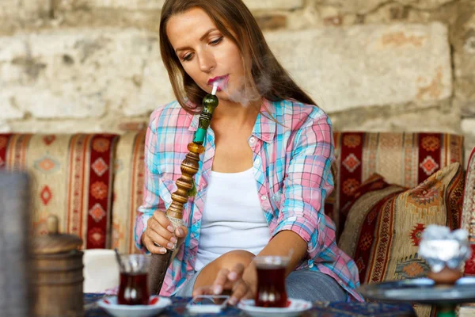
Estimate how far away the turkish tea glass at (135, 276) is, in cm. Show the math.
Edge pixels: (133, 253), (133, 305)
Physical size ≈ 9.8 cm
Size in the image = 305 - 253 = 52 px
Focal length ≈ 640 px
Depth = focal length * physical size / size in the image = 640 * 9.8 / 52 = 120.6 cm
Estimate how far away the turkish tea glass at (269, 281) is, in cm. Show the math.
Edge pixels: (271, 255), (271, 307)
Physical size ≈ 9.6 cm
Size in the image = 307 - 255 = 52 px
Depth = focal length * physical size / size in the image = 640 * 9.6 / 52 = 118.2 cm
